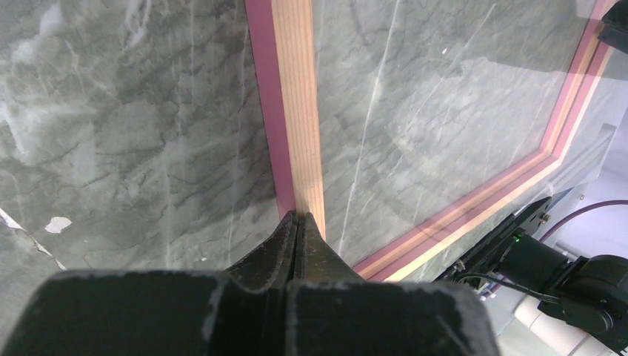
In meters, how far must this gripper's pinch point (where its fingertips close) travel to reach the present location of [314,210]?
0.008

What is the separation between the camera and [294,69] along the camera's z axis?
0.377 ft

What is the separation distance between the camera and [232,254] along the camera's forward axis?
16.2cm

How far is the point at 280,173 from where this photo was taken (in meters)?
0.146

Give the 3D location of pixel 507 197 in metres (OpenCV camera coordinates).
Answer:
(0.202, 0.018, 0.329)

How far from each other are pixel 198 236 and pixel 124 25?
0.290 feet

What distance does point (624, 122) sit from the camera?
1.646ft

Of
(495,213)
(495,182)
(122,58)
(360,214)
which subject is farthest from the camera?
(495,213)

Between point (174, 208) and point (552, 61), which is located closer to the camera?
point (174, 208)

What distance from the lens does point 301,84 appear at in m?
0.119

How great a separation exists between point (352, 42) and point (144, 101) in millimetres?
92

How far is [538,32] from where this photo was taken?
23.6 cm

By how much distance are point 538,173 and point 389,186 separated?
239 mm

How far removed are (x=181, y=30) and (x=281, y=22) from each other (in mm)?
33

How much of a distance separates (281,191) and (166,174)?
5.2 cm

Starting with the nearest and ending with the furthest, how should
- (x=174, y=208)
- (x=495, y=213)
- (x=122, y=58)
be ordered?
(x=122, y=58) < (x=174, y=208) < (x=495, y=213)

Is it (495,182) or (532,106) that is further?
(495,182)

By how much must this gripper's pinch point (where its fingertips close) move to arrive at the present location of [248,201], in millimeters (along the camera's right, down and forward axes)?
(-25, -7, 3)

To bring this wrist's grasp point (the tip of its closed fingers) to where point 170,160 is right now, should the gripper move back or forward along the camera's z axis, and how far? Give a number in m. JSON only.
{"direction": "back", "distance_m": 0.027}

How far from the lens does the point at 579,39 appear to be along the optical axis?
284 mm

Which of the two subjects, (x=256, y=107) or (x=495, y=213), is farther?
(x=495, y=213)

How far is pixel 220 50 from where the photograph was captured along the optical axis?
11.4 cm

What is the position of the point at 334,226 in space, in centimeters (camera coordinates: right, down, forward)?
(1.3, 2.9, 20.0)

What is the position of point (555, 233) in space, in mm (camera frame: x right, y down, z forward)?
(429, 95, 560)

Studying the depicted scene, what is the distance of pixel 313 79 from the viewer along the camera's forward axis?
122 mm

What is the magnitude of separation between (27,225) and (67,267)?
22mm

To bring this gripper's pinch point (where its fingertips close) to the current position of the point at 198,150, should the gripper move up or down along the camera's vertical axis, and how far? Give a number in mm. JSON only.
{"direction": "up", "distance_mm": 29}
